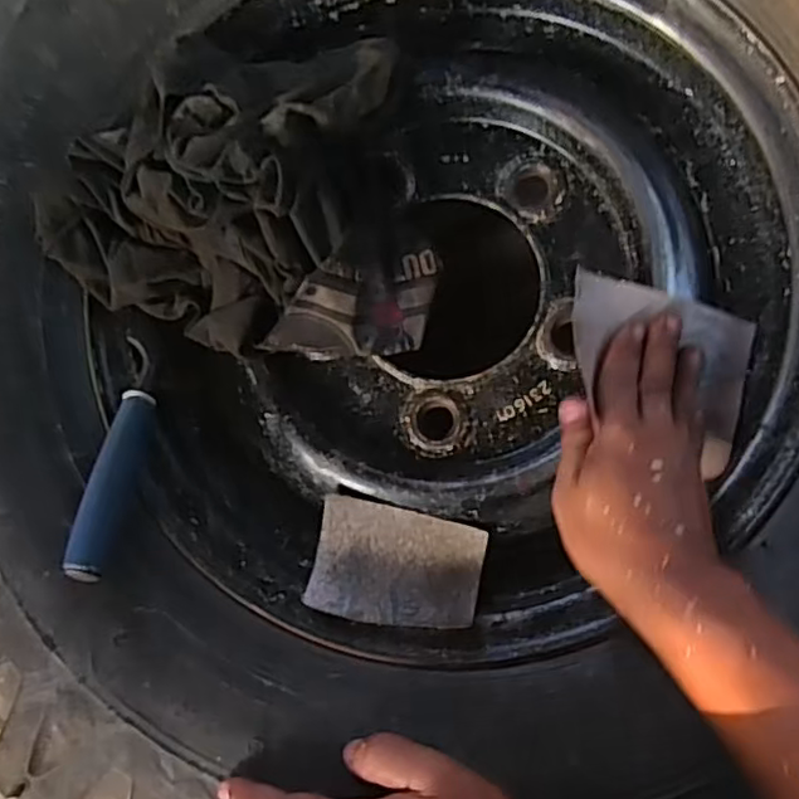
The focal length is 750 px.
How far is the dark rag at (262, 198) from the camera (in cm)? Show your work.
Opposite edges: (37, 238), (426, 238)
Physical size parallel to the image plane ≈ 22.8 cm
Size in the image = 426 − 37 = 389 px
Depth = focal length × physical size ÷ size in the image = 750 × 22.8 ÷ 389 = 44.0 cm
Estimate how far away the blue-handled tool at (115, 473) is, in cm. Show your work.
Opposite edges: (150, 356), (83, 582)
Physical size parallel to the image plane ≈ 13.5 cm
Size in the image = √((150 − 83)² + (582 − 356)²) = 236 px
Depth = focal length × physical size ÷ size in the image = 750 × 13.5 ÷ 236 = 42.9 cm
